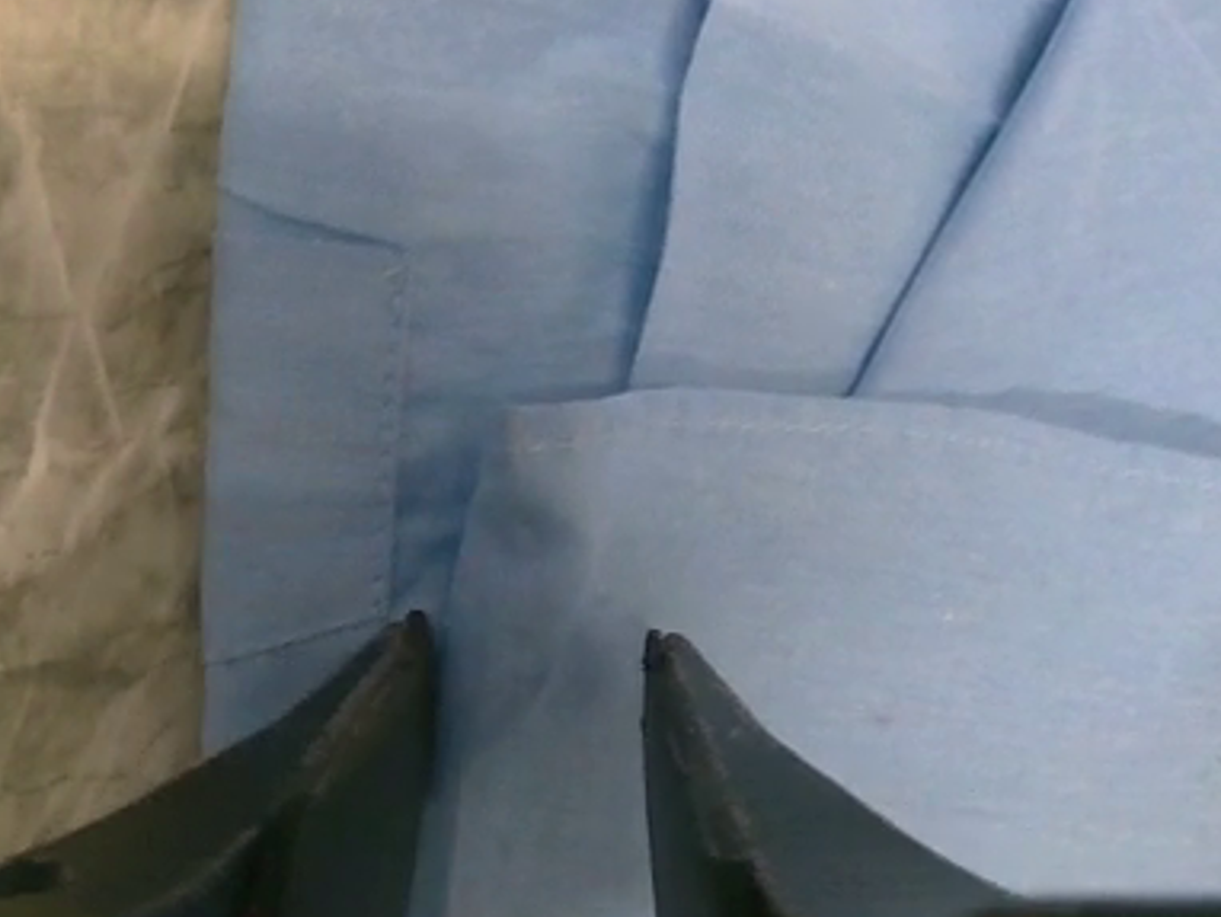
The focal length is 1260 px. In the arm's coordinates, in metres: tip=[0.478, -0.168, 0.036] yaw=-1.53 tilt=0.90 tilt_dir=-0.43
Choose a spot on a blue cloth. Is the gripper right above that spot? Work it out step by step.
Blue cloth: at (883, 212)
Where the gripper would land: (517, 647)
Gap right in the picture ≈ 0.056 m
Gap up in the picture ≈ 0.056 m
Picture right, in the arm's axes = (cos(yaw), sin(yaw)) = (cos(-1.53), sin(-1.53)) = (0.041, -0.999)
Picture up, in the arm's axes = (-sin(yaw), cos(yaw)) = (0.999, 0.041)
Move = gap right × picture right + gap up × picture up = 0.056 × (0.041, -0.999) + 0.056 × (0.999, 0.041) = (0.058, -0.054) m
Goal = tip + move = (0.478, -0.168) + (0.058, -0.054) = (0.536, -0.222) m
Distance to move = √(0.058² + (-0.054)²) = 0.079 m
Lined up (within 0.02 m)? 0.079 ≥ 0.02, so no
